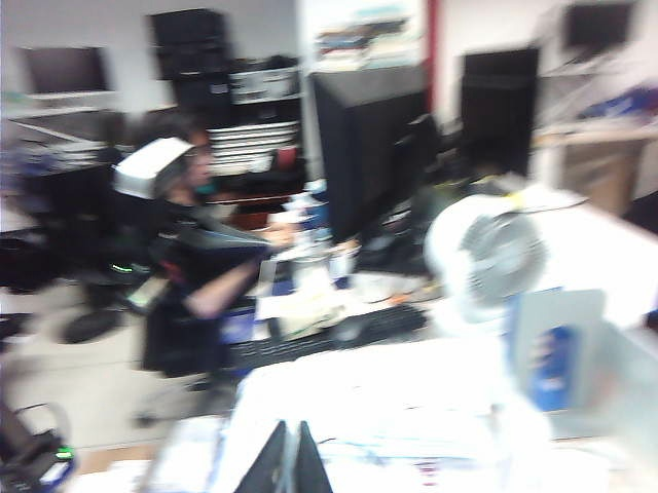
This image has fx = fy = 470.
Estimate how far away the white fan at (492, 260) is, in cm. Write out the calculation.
Actual size: about 22.3 cm
Opposite edges: (433, 272), (544, 250)
Size in the image = sqrt((544 - 433)^2 + (272 - 250)^2) = 113 px
Distance = focal length * actual size / size in the image = 470 * 22.3 / 113 = 92.8 cm
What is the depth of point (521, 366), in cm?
76.5
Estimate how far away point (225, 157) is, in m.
3.127
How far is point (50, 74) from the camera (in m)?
3.071
